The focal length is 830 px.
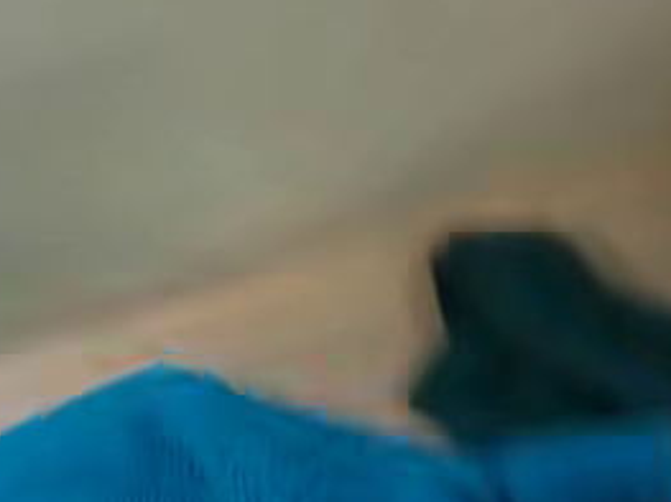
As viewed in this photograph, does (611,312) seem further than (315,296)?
No

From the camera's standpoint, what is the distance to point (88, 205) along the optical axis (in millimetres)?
430

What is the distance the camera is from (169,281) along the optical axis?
20.45 inches

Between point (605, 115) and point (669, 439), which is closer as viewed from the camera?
point (669, 439)

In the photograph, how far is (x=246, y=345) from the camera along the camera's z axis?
19.72 inches

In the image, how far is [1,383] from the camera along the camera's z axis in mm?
543

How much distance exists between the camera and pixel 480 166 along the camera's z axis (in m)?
0.474

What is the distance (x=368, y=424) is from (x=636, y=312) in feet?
0.501

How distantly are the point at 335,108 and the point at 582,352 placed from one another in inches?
6.48

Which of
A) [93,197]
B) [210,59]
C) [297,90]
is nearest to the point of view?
[210,59]

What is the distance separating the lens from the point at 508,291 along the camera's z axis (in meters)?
0.414

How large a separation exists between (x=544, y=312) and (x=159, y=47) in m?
0.218

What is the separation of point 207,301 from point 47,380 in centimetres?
11.8

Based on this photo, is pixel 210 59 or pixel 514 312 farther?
pixel 514 312

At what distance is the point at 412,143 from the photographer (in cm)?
44.1

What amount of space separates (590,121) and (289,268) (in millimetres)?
197

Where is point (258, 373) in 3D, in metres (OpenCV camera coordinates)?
(-0.045, 0.072, 0.490)

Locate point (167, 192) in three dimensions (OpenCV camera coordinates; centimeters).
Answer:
(-8.9, -3.1, 43.5)

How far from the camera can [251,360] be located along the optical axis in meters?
0.495

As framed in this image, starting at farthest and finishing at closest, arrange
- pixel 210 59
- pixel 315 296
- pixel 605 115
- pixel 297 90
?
pixel 315 296
pixel 605 115
pixel 297 90
pixel 210 59

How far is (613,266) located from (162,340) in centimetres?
27.3

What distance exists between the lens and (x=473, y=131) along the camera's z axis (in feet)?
1.453

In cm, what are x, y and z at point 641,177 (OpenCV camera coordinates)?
(17.4, -4.2, 47.3)
